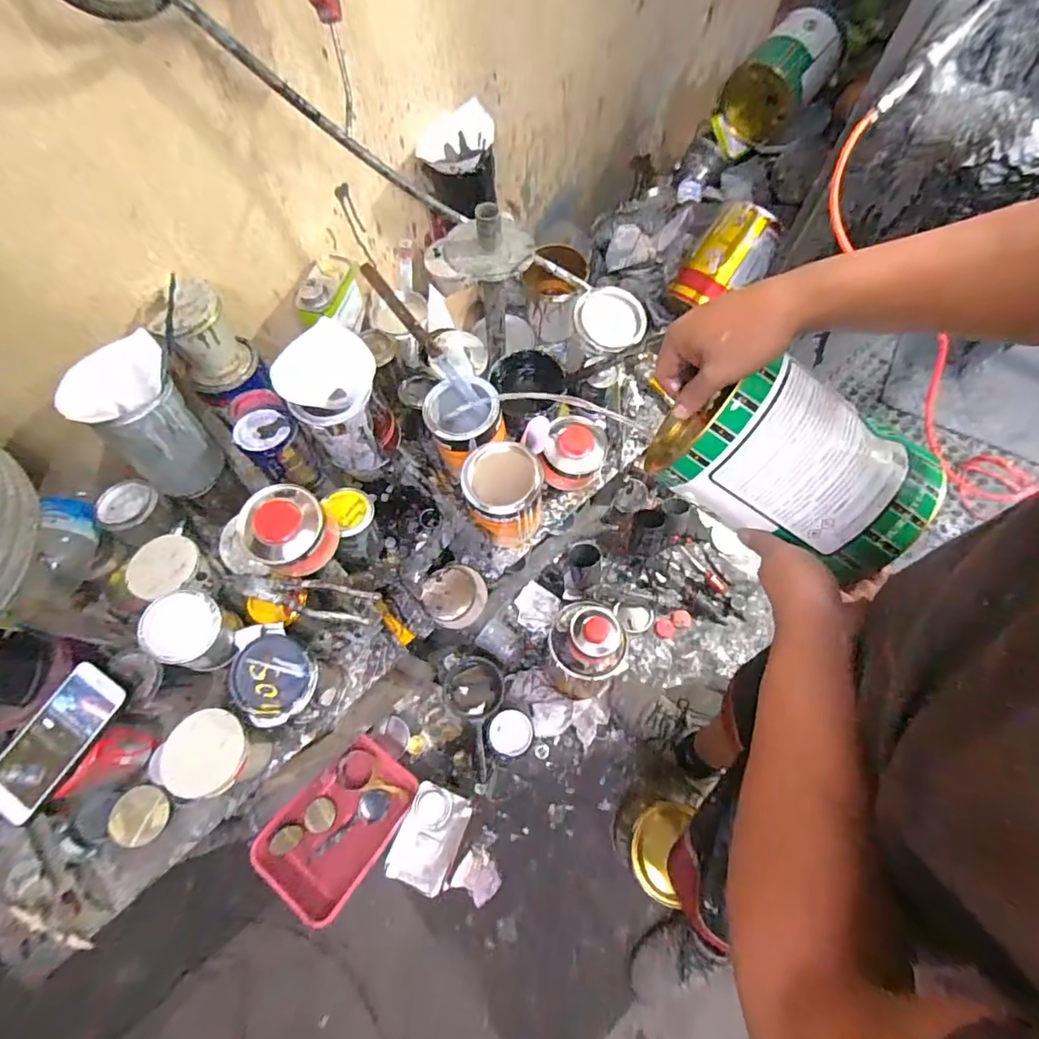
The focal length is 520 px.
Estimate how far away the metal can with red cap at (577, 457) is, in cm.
81.8
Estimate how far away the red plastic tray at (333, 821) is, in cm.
110.9
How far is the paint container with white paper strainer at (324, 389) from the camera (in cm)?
67.4
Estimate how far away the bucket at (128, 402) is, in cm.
66.0
